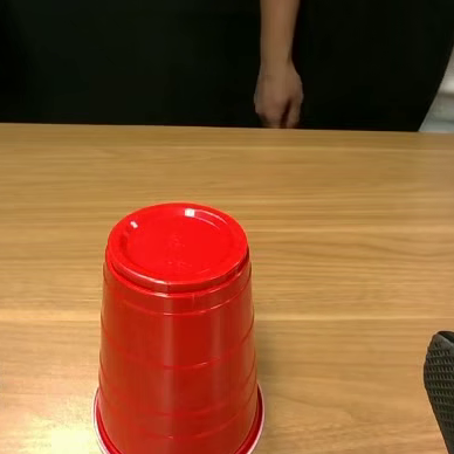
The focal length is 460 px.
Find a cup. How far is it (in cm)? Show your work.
Pixel: (179, 404)
Opposite edges: (101, 344), (253, 344)
Apparent size = 253 - 101 = 152 px
Actual size ≈ 6.8 cm
Distance = focal length * actual size / apparent size = 460 * 6.8 / 152 = 20.6 cm
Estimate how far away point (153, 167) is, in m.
0.51
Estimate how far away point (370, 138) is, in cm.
60.1
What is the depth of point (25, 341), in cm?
29.2
